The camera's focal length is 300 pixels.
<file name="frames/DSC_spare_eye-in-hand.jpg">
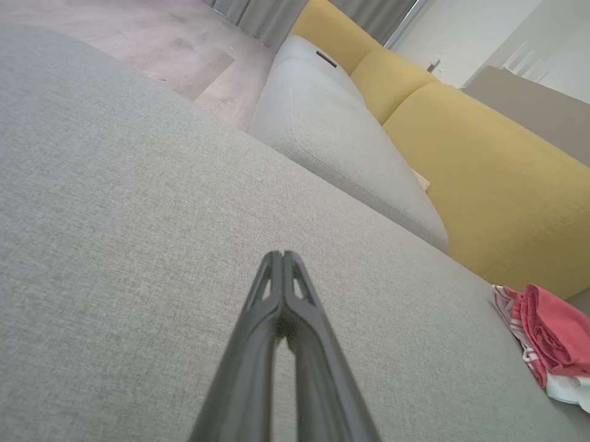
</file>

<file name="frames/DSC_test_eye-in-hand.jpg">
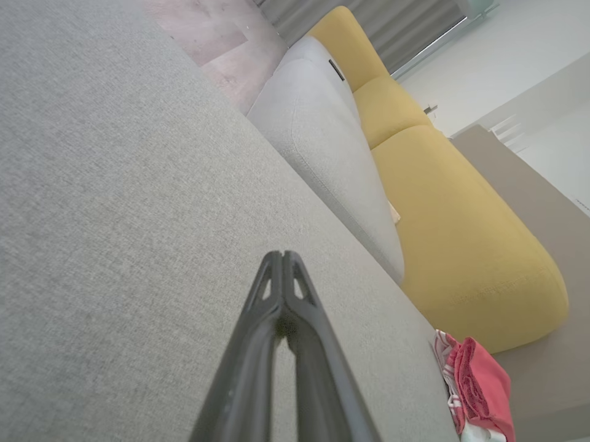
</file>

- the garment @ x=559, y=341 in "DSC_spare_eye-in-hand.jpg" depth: 0.399 m.
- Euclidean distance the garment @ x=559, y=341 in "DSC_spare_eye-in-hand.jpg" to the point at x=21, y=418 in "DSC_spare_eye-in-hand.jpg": 0.556 m.
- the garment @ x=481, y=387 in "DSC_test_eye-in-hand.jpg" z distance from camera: 0.444 m.
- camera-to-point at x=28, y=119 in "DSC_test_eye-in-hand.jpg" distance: 0.149 m.
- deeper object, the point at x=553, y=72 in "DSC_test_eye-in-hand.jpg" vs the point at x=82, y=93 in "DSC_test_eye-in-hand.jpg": The point at x=553, y=72 in "DSC_test_eye-in-hand.jpg".
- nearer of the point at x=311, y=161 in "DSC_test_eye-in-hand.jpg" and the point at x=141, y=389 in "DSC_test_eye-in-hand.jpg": The point at x=141, y=389 in "DSC_test_eye-in-hand.jpg".
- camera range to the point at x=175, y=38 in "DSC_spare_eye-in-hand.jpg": 1.726 m.
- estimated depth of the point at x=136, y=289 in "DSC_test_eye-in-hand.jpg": 0.151 m.
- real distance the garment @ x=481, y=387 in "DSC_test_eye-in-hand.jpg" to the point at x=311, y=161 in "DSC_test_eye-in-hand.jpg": 0.502 m.
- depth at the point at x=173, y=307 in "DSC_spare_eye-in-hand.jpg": 0.169 m.
